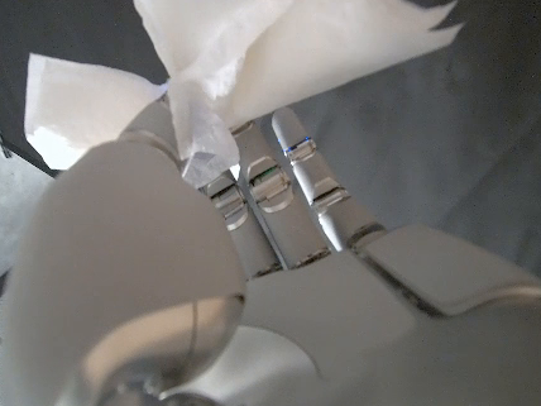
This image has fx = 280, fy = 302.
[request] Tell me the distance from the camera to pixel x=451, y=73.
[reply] Looks like 356 millimeters.
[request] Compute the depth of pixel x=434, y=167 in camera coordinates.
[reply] Depth: 414 millimeters.
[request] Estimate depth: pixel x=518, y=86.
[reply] Pixel x=518, y=86 sits about 347 millimeters away.
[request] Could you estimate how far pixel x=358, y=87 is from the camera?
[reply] Roughly 391 millimeters from the viewpoint.
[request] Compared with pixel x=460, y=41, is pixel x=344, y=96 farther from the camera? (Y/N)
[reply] Y
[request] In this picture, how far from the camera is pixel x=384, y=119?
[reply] 401 millimeters.
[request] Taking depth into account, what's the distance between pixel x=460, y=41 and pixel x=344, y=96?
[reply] They're about 124 millimeters apart.
